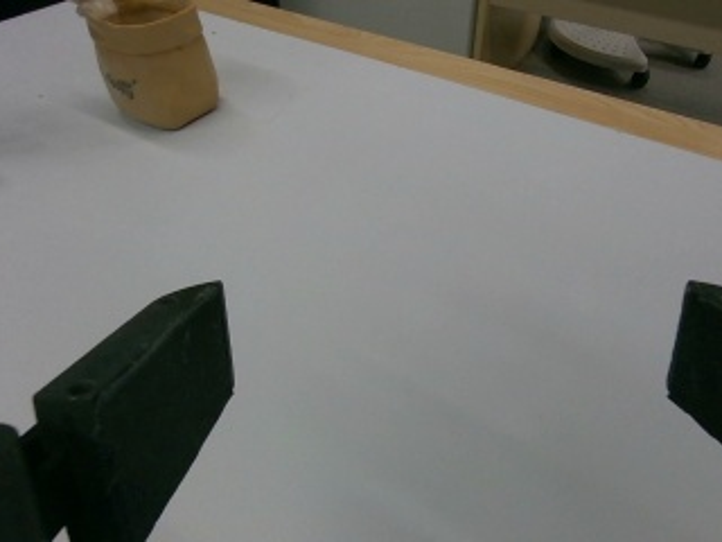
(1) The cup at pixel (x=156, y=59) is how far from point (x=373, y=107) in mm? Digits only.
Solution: 158
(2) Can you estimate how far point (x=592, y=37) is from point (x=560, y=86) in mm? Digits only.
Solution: 1471
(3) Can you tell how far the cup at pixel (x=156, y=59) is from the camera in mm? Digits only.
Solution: 349
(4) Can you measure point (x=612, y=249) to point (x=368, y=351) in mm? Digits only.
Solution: 156
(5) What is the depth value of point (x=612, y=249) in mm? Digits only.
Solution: 274
